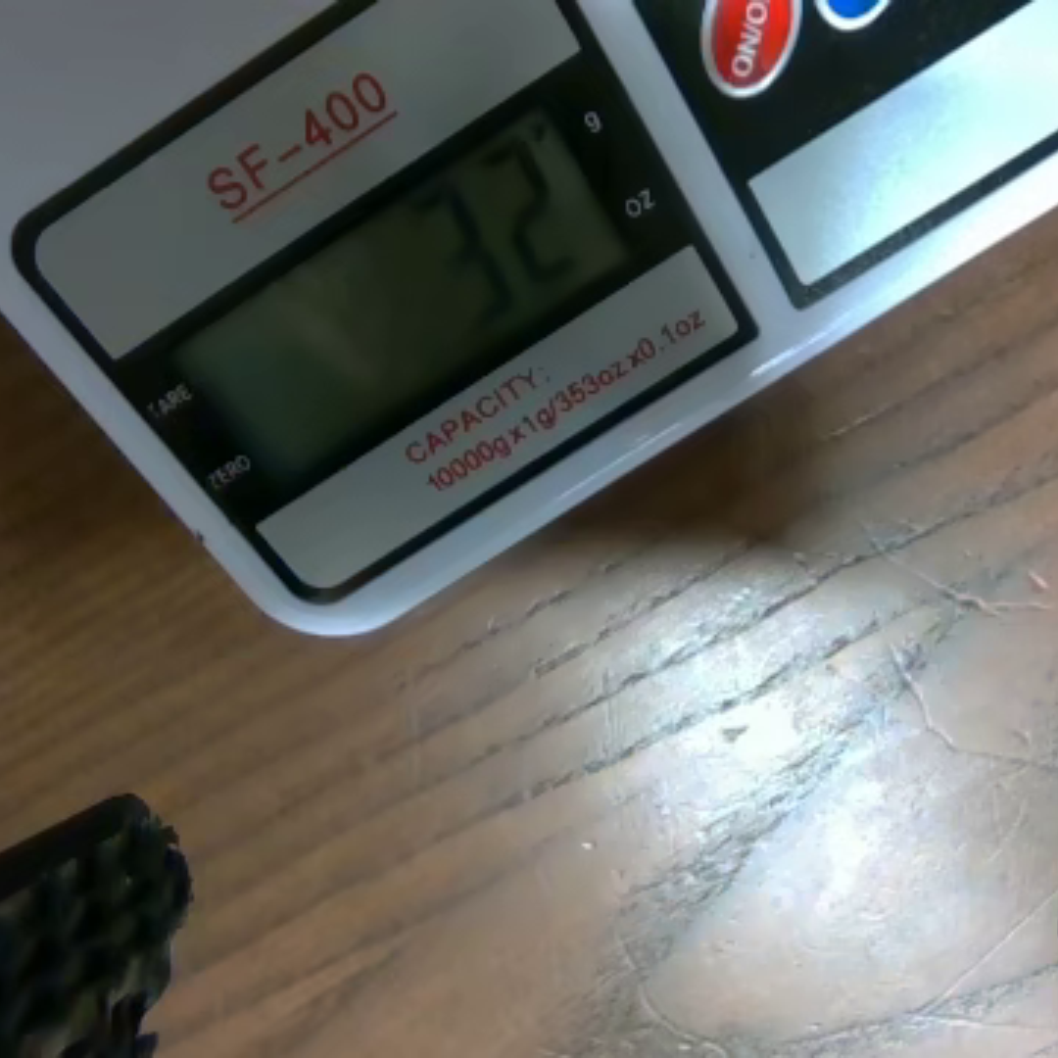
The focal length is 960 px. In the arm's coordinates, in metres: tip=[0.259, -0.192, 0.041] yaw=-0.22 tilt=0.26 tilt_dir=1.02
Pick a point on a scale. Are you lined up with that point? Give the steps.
Scale: pixel (424, 265)
Spot straight below the gripper: (598, 677)
Offset right in the picture ~ -0.022 m
Offset up in the picture ~ 0.059 m
Picture right, in the arm's axes = (cos(yaw), sin(yaw)) = (cos(-0.22), sin(-0.22)) = (0.976, -0.218)
Picture up, in the arm's axes = (-sin(yaw), cos(yaw)) = (0.218, 0.976)
Move = offset right * picture right + offset up * picture up = -0.022 * (0.976, -0.218) + 0.059 * (0.218, 0.976) = (-0.009, 0.062) m
New position = tip + move = (0.259, -0.192) + (-0.009, 0.062) = (0.250, -0.130) m
Distance to move = sqrt((-0.009)**2 + 0.062**2) = 0.063 m
Lined up (within 0.02 m)? 0.063 >= 0.02, so no
